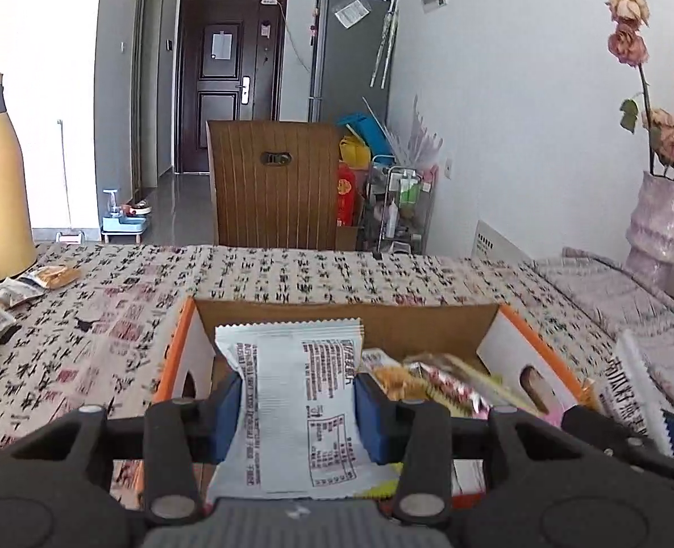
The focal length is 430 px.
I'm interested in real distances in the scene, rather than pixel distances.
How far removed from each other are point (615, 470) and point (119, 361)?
0.42m

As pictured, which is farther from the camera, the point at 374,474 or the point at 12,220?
the point at 12,220

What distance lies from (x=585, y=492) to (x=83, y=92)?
2.89 meters

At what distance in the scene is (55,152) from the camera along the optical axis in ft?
7.37

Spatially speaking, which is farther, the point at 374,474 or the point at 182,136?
the point at 182,136

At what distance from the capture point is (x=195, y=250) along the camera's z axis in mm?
660

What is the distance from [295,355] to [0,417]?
317 millimetres

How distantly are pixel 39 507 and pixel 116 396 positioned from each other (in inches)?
13.23

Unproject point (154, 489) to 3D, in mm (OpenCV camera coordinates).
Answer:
(-30, 36, 60)

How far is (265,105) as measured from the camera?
442.4 centimetres

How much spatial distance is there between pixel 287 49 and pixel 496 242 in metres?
3.70

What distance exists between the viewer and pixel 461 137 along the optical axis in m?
1.81

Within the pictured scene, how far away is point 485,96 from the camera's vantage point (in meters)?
1.58

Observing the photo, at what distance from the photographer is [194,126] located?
4344 mm

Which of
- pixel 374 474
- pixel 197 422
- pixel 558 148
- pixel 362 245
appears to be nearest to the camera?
pixel 197 422

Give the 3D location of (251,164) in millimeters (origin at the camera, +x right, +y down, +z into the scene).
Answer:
(-237, -308, 1149)

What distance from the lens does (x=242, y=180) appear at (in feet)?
3.76

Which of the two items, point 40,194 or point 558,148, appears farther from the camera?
point 40,194

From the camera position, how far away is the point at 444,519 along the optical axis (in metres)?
0.06

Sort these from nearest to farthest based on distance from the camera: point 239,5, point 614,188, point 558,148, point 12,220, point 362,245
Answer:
point 12,220
point 614,188
point 558,148
point 362,245
point 239,5

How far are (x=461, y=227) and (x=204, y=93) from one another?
3617mm

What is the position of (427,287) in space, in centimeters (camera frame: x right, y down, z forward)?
(13.6, 2.0, 63.1)

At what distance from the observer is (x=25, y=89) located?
6.602ft
